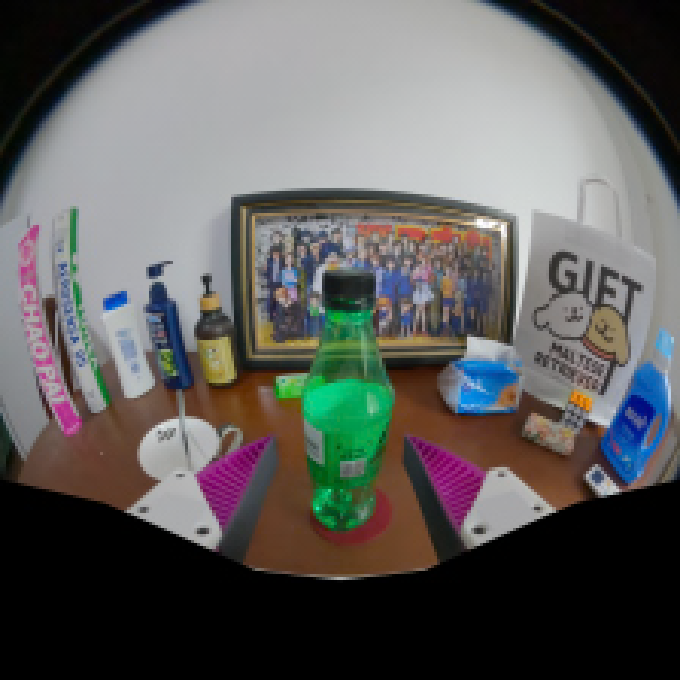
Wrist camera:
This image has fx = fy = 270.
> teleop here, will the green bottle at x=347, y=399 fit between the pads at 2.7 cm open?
no
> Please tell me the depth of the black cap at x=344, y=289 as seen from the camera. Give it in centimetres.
13.6 cm
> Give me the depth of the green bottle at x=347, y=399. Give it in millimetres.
150 mm
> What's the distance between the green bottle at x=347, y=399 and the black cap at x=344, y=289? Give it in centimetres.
6.2 cm
